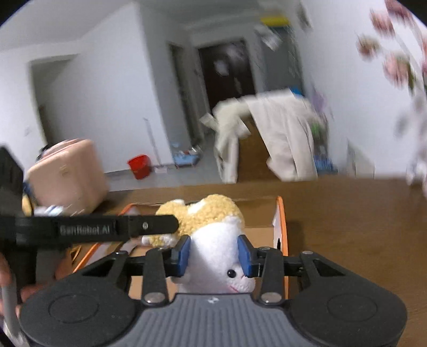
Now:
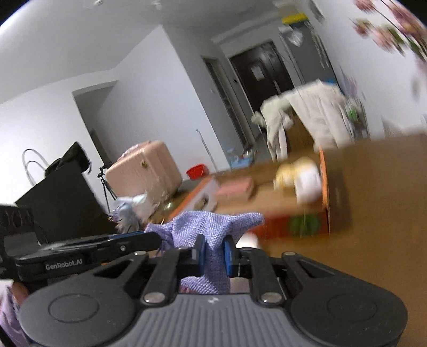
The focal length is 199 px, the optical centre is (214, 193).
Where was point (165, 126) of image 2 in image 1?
[114, 110]
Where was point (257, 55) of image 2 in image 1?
[225, 51]
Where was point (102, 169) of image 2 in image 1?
[42, 150]
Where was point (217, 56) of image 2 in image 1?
[184, 44]
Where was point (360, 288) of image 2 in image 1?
on the gripper
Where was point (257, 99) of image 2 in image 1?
[215, 94]
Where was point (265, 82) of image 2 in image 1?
[227, 80]
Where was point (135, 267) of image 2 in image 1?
on the gripper
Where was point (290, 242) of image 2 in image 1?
hidden
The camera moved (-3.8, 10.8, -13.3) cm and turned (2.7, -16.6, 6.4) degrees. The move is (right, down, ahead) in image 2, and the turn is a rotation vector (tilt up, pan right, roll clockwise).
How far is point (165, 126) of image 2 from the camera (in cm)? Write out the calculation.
In image 1: (114, 110)
Lens distortion: too large to triangulate
Depth: about 310.5 cm
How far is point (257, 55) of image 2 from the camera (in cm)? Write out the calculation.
In image 1: (225, 51)
Lens distortion: too large to triangulate
Depth: about 368.9 cm
